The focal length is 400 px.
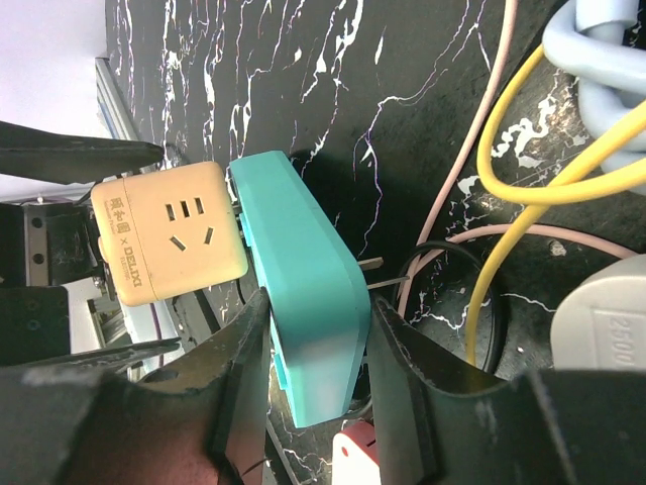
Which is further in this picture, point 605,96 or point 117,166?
point 117,166

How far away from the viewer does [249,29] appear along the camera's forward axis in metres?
0.234

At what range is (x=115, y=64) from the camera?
20.45 inches

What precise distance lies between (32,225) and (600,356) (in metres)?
0.254

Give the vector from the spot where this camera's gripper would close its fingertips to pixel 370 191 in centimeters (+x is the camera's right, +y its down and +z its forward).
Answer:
(2.2, -4.4, 3.1)

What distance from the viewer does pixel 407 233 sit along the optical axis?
16.8 cm

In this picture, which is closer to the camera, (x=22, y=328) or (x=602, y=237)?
(x=602, y=237)

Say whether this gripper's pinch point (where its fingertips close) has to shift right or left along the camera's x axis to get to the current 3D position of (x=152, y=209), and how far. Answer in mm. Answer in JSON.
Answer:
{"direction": "left", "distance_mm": 75}

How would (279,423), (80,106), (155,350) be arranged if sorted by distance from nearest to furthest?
(155,350) < (279,423) < (80,106)

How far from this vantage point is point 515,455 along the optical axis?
0.035m

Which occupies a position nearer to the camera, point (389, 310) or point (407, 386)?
point (407, 386)

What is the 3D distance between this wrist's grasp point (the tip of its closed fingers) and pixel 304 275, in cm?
2.6

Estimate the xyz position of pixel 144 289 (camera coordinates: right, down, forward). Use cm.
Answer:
(-7.9, 1.9, 17.1)

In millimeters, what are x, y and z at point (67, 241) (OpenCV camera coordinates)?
(-154, -3, 231)

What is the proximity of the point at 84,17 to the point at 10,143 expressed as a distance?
0.521 metres

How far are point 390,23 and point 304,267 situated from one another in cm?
10.1

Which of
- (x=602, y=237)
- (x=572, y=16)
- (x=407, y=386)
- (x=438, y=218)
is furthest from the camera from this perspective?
(x=438, y=218)

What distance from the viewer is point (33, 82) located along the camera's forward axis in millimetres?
591

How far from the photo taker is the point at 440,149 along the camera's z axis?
14.6cm

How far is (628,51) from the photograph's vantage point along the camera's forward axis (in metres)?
0.077

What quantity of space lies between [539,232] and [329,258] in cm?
6.6

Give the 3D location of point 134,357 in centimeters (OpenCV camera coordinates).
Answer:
(-8.3, 4.8, 16.9)

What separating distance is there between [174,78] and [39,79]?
39.3 cm

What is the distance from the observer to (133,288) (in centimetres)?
17.0

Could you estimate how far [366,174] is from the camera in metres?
0.180

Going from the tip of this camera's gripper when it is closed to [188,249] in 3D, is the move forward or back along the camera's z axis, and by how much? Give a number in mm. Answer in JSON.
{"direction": "forward", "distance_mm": 27}

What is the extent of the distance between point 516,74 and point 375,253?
94 millimetres
